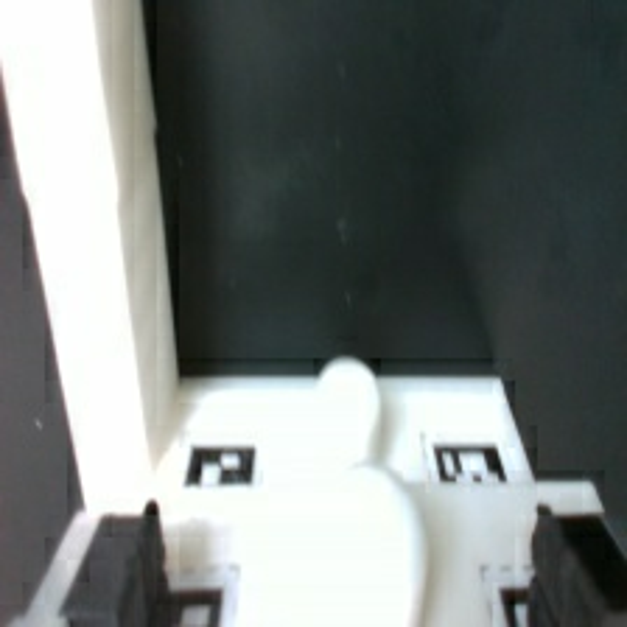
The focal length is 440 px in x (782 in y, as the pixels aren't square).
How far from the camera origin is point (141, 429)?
0.126 m

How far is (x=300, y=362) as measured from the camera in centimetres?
15.4

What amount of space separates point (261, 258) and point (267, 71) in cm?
3.4

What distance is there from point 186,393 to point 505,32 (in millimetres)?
117

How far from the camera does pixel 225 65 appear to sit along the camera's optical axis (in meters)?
0.125

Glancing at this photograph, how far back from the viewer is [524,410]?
0.162m

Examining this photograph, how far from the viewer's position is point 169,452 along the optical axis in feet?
0.448

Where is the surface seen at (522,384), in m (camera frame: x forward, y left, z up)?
(0.159, -0.073, -0.015)

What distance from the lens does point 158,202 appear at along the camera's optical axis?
5.20 inches

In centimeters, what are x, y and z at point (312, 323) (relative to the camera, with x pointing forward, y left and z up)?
(15.0, 0.2, -0.3)

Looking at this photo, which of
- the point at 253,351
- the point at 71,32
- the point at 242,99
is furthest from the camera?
the point at 253,351

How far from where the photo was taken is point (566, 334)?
0.502 ft

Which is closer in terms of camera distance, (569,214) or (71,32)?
(71,32)

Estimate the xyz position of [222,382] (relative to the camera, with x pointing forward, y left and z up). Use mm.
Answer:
(154, 33, -14)

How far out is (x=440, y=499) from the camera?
107 mm

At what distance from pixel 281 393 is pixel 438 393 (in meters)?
0.054

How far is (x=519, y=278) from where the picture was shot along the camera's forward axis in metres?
0.146

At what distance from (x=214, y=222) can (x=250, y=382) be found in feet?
0.114

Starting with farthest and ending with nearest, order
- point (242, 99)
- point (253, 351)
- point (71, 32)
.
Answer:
point (253, 351)
point (242, 99)
point (71, 32)

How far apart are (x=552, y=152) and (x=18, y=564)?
216 millimetres

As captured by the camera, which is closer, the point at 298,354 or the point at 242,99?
the point at 242,99

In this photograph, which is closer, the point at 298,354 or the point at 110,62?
the point at 110,62

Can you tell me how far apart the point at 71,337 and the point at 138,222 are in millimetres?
24
